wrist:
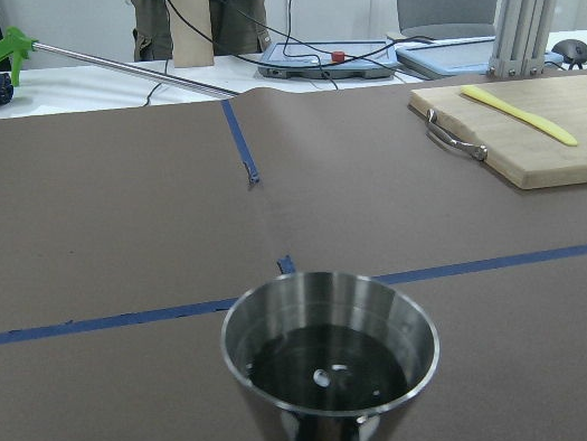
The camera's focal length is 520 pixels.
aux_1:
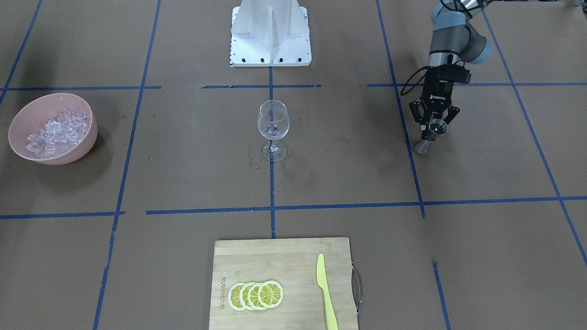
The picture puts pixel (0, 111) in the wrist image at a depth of 962 mm.
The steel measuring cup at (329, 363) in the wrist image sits 207 mm from the camera.
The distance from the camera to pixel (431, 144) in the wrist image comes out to 522 mm.
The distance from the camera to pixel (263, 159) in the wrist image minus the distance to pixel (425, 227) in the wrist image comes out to 111 mm.
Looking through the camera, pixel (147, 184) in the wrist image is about 457 mm away.
